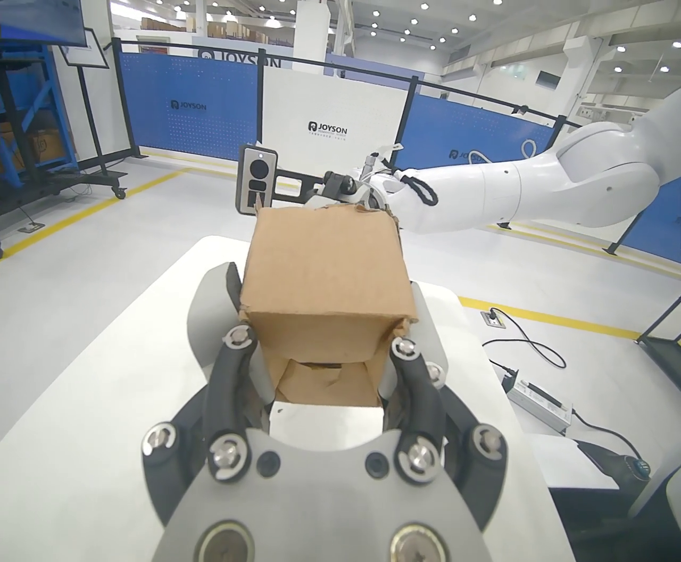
farther target (the surface at <575, 315>, the carton at <324, 265>): the surface at <575, 315>
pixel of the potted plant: potted plant not visible
